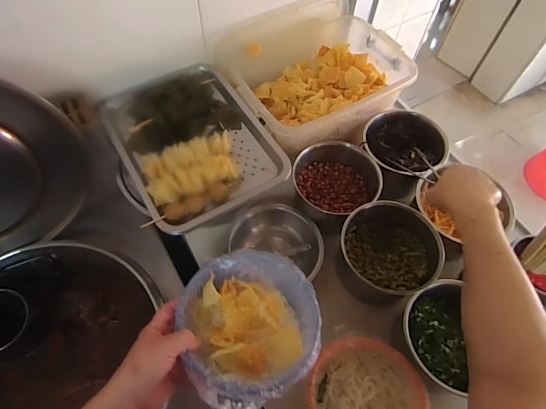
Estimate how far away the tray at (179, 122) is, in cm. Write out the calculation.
Edges: (162, 76), (233, 211)
Real span ~ 28.0 cm
Apparent span = sqrt((233 - 162)**2 + (211 - 76)**2) = 153 px
Focal length ~ 370 px
Distance = focal length * real span / apparent span = 370 * 28.0 / 153 = 67.7 cm
